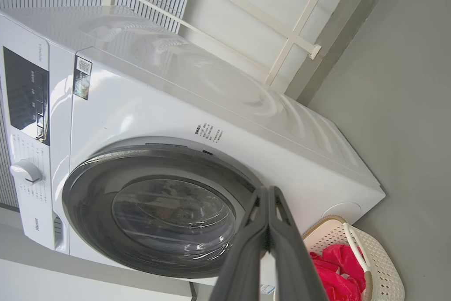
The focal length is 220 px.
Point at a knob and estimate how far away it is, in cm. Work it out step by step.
Position in the image: (26, 172)
Edge pixels: (19, 160), (31, 184)
Size in the image = √((31 - 19)² + (184 - 160)²) = 27 px
Actual size ≈ 5.0 cm
Distance = focal length · actual size / size in the image = 220 · 5.0 / 27 = 40.7 cm
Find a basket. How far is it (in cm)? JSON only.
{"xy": [384, 291], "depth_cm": 36.0}
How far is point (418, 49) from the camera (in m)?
0.603
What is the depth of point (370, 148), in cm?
64.6
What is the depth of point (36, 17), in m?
0.317
